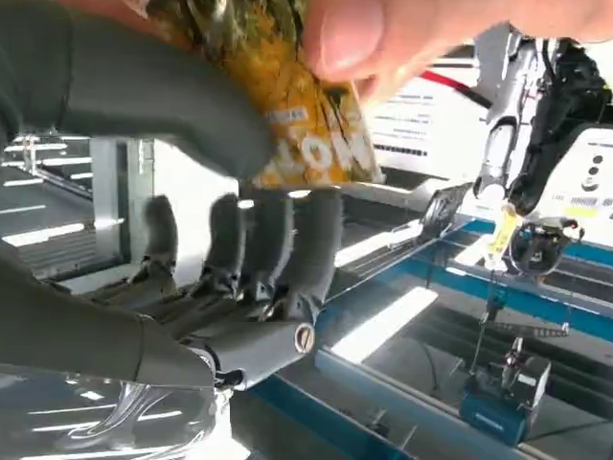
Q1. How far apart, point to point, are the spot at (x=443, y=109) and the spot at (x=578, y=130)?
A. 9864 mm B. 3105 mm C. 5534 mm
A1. C.

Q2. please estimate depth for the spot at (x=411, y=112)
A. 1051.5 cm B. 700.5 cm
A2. B.

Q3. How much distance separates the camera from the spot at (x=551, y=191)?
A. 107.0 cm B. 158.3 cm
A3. B.

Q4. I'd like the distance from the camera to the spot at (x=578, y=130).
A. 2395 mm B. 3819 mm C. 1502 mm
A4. C.

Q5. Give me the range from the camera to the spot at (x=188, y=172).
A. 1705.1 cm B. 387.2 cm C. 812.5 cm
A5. B.

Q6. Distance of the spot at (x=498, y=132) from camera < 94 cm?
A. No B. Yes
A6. A.

